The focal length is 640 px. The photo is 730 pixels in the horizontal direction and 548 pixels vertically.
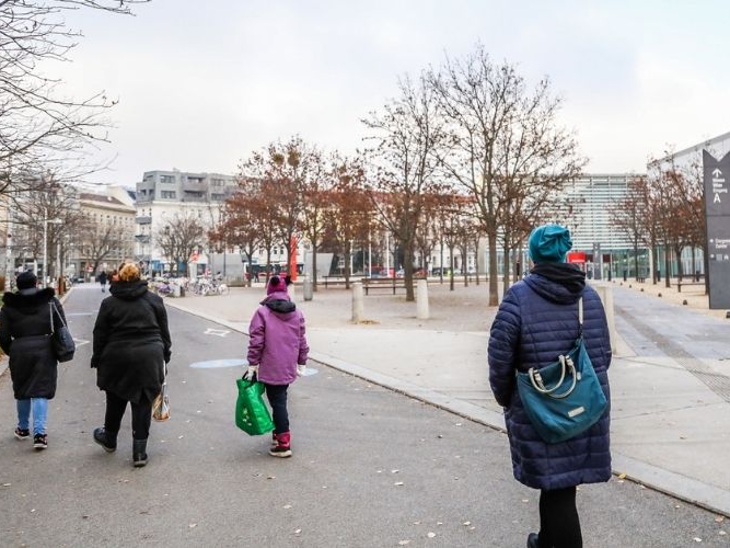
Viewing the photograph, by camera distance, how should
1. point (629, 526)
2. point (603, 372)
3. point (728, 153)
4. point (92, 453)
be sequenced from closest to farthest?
1. point (603, 372)
2. point (629, 526)
3. point (92, 453)
4. point (728, 153)

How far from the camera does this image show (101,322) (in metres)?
5.42

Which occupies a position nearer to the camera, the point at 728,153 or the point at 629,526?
the point at 629,526

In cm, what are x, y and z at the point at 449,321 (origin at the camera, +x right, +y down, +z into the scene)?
(238, 135, 1800)

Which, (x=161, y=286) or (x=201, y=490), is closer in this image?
(x=201, y=490)

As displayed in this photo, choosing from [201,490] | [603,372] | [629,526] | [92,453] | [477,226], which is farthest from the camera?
[477,226]

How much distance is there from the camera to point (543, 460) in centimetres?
300

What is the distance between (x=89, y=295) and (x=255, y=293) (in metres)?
12.3

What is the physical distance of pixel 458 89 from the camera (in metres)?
24.7

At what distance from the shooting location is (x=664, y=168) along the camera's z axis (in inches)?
2003

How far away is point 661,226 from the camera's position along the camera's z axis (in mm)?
39613

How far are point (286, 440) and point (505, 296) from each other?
9.67ft

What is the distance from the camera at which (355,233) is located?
3884 centimetres

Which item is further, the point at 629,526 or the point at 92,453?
the point at 92,453

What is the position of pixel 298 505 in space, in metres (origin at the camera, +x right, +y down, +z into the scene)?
(-0.45, 1.57, 4.31)

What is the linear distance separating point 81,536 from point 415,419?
381 centimetres

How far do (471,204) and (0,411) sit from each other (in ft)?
74.7

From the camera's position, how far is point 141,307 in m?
5.48

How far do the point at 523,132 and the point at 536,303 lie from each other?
2261 centimetres

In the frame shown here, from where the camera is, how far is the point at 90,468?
5229 millimetres

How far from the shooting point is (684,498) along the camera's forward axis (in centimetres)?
432

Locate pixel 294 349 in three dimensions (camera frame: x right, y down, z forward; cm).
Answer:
(-63, 67, 571)

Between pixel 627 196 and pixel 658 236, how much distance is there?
26.5 feet
